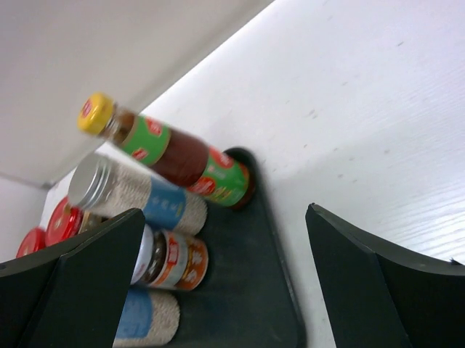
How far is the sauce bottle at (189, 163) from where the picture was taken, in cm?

26 centimetres

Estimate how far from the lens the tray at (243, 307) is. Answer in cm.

29 centimetres

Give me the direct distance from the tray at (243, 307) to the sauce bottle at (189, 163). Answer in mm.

154 millimetres

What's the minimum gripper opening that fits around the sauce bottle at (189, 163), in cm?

4 centimetres

